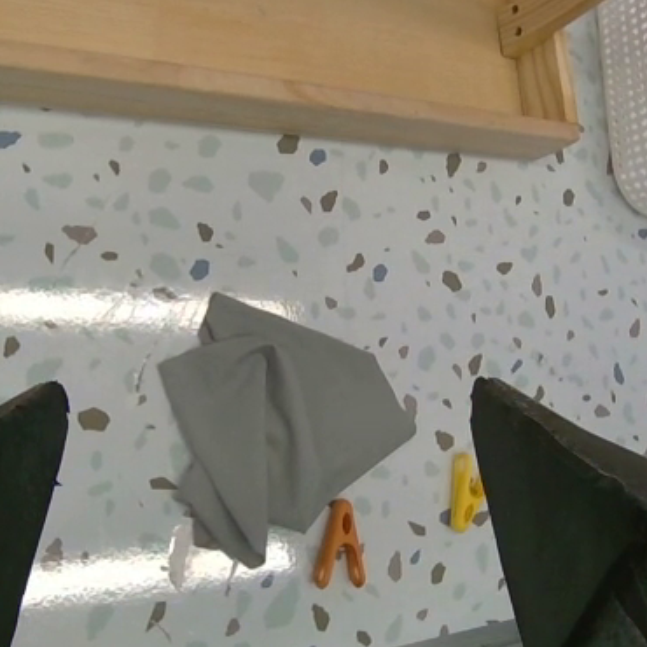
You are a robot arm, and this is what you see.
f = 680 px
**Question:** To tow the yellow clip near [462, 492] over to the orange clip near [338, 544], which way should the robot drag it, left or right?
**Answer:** left

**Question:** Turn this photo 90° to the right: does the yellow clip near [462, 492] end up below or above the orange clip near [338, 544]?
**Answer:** below

